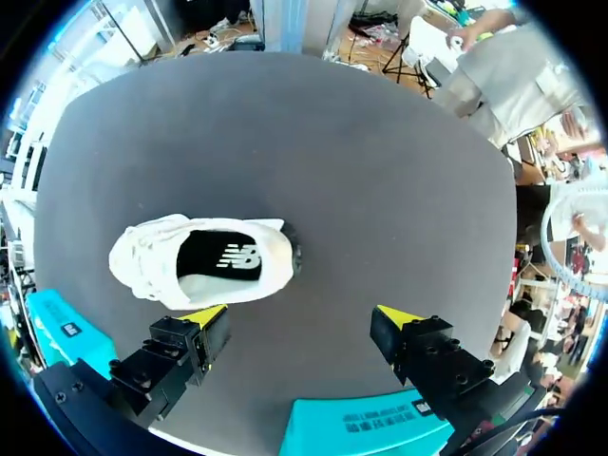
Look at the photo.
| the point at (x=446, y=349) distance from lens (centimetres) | 5.4 |
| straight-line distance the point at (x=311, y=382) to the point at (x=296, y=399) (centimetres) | 5.2 |
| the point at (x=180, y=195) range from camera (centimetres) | 26.2 |
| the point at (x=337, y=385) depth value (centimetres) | 28.0 |
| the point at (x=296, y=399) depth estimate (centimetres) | 27.2 |
